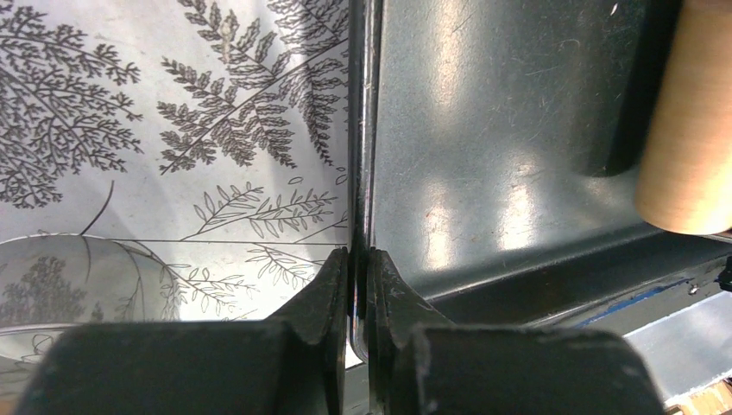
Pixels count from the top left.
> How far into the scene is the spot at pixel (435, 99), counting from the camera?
It's roughly 0.129 m from the lens.
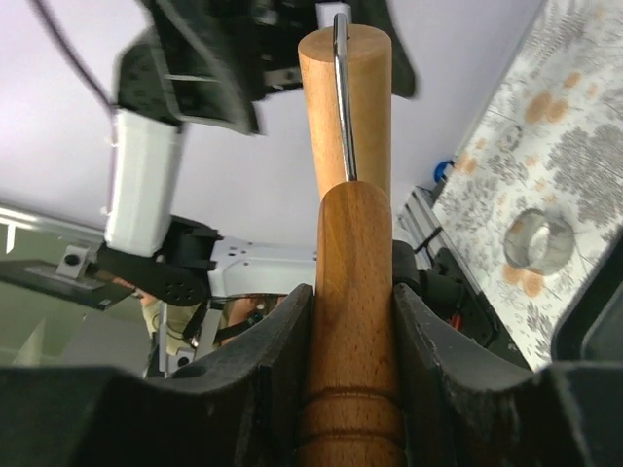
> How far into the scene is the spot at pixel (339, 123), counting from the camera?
It's roughly 0.177 m from the lens.
